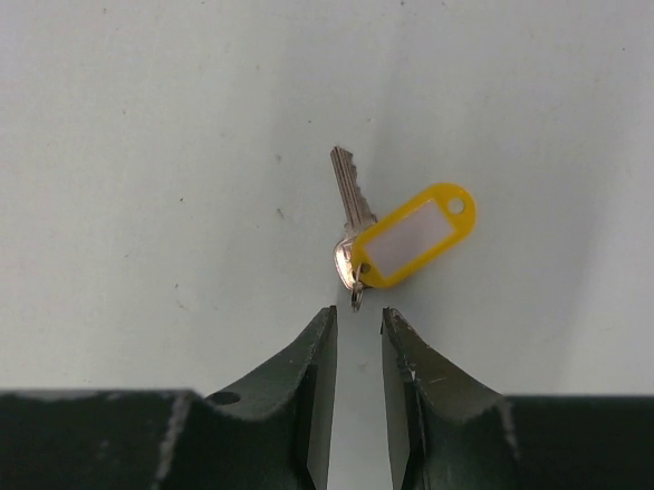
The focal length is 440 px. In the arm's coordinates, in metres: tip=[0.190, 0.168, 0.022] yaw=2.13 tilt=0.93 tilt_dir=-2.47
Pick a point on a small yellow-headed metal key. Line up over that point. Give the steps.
Small yellow-headed metal key: at (438, 218)
Going straight down, the gripper lands at: (364, 317)
Offset right in the picture ≈ 0.027 m
Offset up in the picture ≈ 0.036 m
Picture right, in the arm's axes = (cos(yaw), sin(yaw)) = (cos(2.13), sin(2.13)) = (-0.531, 0.848)
Picture up, in the arm's axes = (-sin(yaw), cos(yaw)) = (-0.848, -0.531)
Move = offset right × picture right + offset up × picture up = 0.027 × (-0.531, 0.848) + 0.036 × (-0.848, -0.531) = (-0.045, 0.004) m
Target = tip + move = (0.190, 0.168) + (-0.045, 0.004) = (0.145, 0.172) m
Length of the move = √((-0.045)² + 0.004²) = 0.045 m
Lined up before the move (within 0.02 m)? 0.045 ≥ 0.02, so no
